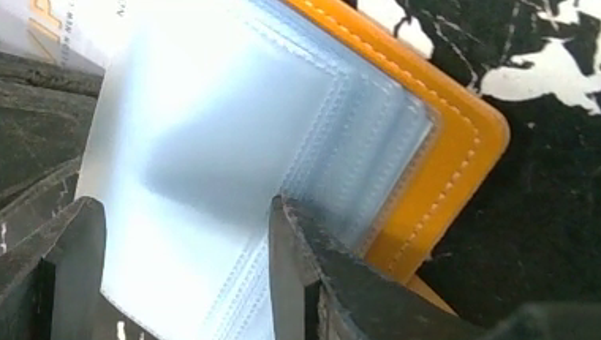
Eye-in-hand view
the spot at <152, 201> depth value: 17 cm
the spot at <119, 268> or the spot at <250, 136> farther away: The spot at <119, 268>
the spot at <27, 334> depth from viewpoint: 9 cm
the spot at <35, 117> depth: 17 cm
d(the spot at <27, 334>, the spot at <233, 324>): 9 cm
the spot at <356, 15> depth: 13 cm
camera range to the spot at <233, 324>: 18 cm
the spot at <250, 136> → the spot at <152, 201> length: 4 cm
